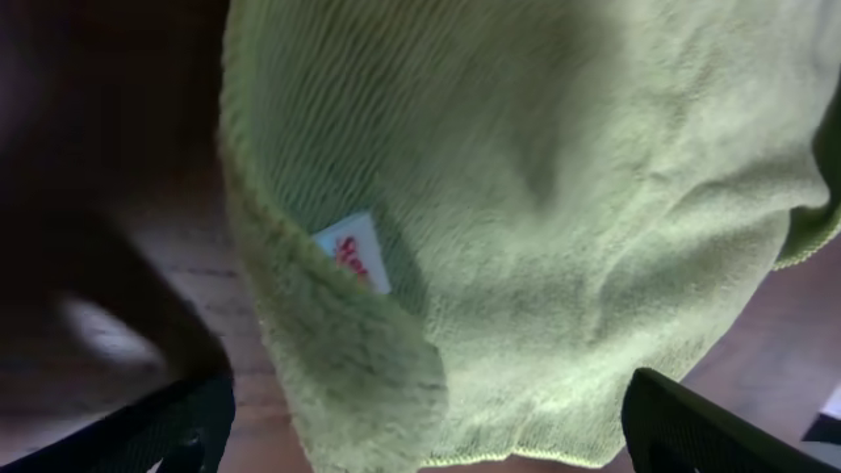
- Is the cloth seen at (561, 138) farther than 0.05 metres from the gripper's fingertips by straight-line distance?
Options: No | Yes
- Yes
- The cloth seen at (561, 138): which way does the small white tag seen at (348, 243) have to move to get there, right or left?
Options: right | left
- right
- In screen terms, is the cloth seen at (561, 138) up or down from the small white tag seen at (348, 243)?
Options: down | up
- up
